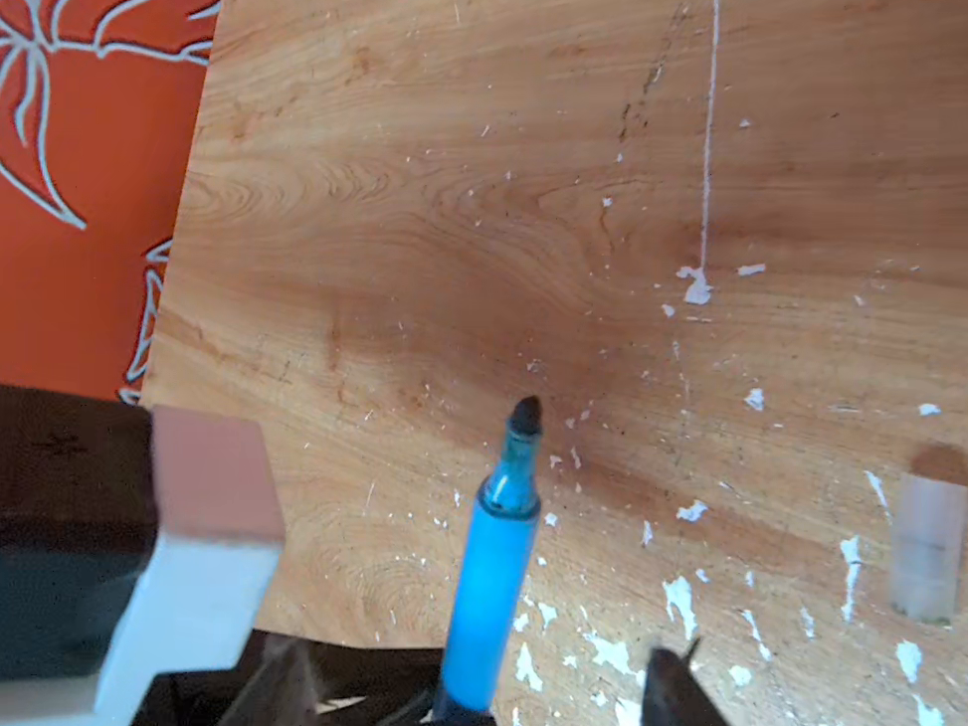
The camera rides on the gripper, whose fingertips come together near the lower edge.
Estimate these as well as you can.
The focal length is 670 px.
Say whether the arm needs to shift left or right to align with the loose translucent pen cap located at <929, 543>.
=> right
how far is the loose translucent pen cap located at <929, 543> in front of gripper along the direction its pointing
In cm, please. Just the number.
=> 7.2
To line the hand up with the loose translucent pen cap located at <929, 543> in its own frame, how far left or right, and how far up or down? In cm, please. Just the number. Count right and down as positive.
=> [12.7, 4.9]
